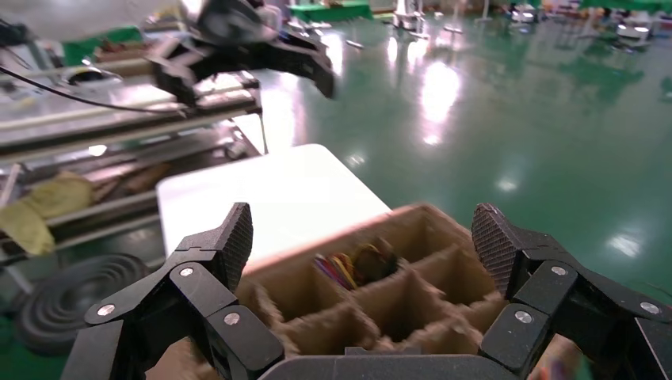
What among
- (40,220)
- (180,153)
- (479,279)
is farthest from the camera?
(180,153)

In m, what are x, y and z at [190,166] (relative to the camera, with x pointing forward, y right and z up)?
(1.796, -0.770, 0.142)

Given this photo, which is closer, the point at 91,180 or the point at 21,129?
the point at 21,129

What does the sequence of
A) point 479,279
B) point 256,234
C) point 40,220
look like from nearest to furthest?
point 479,279 → point 256,234 → point 40,220

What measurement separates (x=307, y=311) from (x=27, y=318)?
90.7 centimetres

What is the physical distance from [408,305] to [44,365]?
1.71 meters

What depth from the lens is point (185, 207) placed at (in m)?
1.01

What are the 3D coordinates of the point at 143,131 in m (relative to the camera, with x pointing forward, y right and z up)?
(1.310, -0.745, 0.240)

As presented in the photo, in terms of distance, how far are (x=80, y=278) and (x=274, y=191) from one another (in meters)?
0.64

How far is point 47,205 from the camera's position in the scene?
137.7 centimetres

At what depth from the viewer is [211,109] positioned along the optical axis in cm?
137.0

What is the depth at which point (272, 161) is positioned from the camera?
122.1cm

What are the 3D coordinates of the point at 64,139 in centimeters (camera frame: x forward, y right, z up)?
(118.8, -95.0, 18.8)

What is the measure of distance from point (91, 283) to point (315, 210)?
708 mm

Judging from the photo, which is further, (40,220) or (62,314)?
(40,220)

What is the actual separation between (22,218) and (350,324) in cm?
150.3

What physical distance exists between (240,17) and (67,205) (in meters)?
1.52

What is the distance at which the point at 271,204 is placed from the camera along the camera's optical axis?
1.02m

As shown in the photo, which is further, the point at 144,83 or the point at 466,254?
the point at 144,83

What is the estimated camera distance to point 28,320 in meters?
0.92

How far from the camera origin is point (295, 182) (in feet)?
3.67

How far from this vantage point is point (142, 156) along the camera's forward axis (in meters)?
1.89

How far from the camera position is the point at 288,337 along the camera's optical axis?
38.9cm
